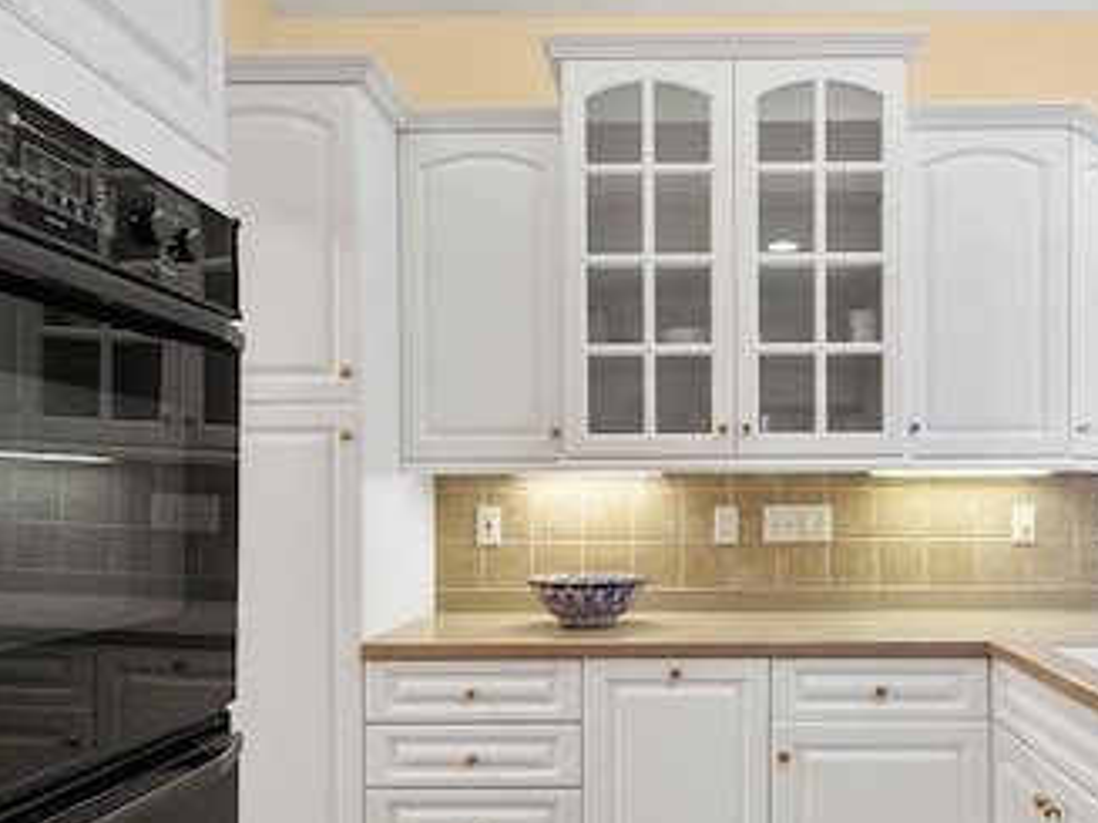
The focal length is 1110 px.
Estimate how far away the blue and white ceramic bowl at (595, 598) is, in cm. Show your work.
Endpoints: (529, 584), (646, 582)
Real size ≈ 29.3 cm
Size in the image = √((646 − 529)² + (584 − 582)²) = 117 px
Depth = focal length × real size ÷ size in the image = 1110 × 29.3 ÷ 117 = 278.0 cm
